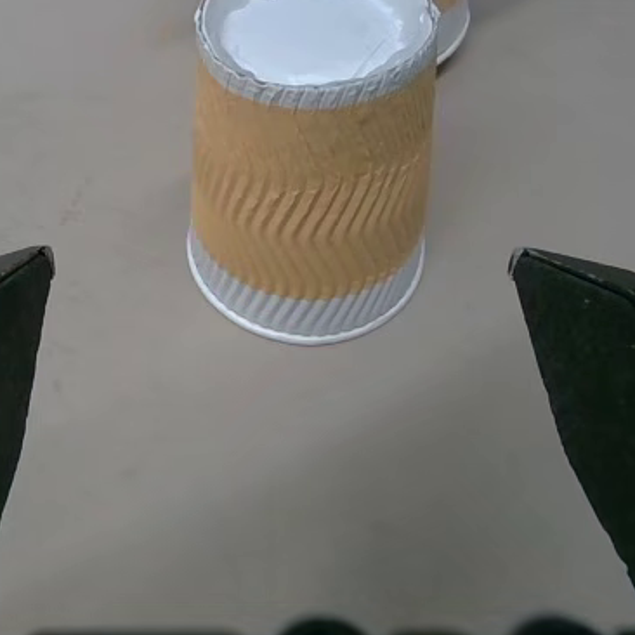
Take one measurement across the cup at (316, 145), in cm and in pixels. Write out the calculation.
Real span: about 5.9 cm
Opposite edges: (195, 141), (431, 150)
Span in the image = sqrt((431 - 195)^2 + (150 - 141)^2) = 236 px
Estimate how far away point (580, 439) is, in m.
0.086
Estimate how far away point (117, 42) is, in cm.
28.5
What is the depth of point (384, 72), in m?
0.149
